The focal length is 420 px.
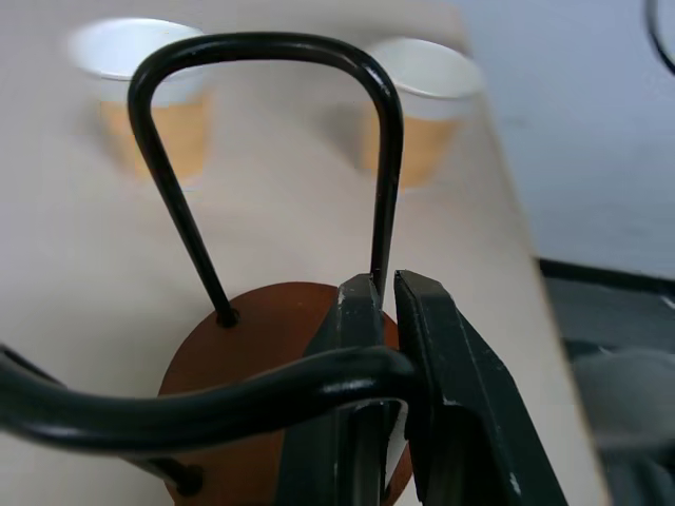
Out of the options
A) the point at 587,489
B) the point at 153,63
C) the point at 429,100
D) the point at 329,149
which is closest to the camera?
the point at 153,63

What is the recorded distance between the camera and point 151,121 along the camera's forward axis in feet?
0.288

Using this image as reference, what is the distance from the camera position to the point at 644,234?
951mm

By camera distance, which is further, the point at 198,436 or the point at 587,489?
the point at 587,489

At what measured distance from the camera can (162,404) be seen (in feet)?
0.201

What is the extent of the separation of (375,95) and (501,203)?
0.866ft

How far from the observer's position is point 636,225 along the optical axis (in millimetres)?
936

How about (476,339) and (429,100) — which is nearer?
(476,339)

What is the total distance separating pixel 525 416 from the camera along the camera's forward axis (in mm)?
61

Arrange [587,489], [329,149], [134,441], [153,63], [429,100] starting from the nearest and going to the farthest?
[134,441] < [153,63] < [587,489] < [429,100] < [329,149]

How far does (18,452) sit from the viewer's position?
0.173m

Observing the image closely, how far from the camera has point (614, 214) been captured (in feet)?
3.042

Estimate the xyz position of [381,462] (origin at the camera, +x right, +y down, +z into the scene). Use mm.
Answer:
(7, 33, 66)

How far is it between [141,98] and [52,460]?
0.168 m

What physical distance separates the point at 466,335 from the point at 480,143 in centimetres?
32.3

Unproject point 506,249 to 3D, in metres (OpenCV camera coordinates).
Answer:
(0.117, -0.004, 0.288)

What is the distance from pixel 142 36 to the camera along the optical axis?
25.8 centimetres

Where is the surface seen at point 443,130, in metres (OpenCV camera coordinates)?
(0.066, -0.079, 0.262)

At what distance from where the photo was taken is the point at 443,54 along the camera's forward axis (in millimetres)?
267

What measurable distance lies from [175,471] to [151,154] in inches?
3.08

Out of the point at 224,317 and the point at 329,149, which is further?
the point at 329,149

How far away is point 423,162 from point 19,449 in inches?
10.29

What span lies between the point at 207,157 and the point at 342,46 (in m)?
0.251
